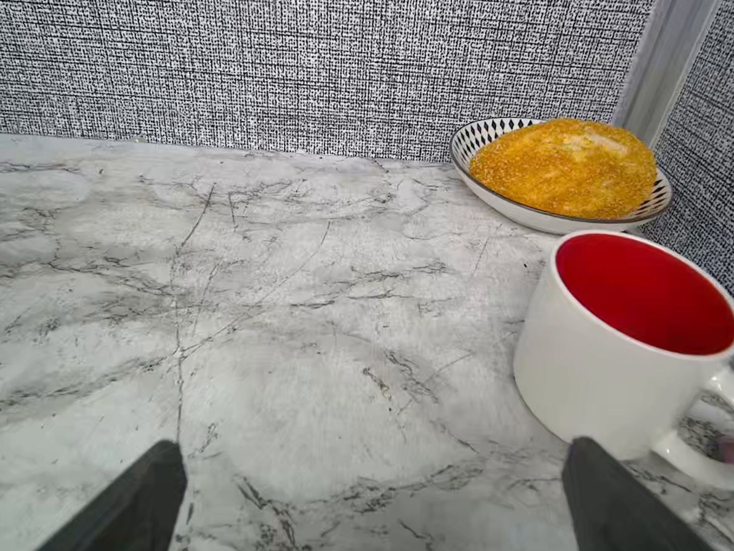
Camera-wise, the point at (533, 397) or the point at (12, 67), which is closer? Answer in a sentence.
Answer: Pretty sure it's the point at (533, 397).
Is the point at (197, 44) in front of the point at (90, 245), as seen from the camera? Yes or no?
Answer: No
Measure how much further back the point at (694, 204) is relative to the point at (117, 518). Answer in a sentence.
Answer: It's 327 mm farther away.
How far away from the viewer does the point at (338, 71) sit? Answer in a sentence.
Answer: I'd estimate 418 mm.
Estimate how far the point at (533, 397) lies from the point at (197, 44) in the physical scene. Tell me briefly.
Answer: ~432 mm
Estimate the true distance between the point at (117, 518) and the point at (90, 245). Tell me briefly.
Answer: 326 mm or so.
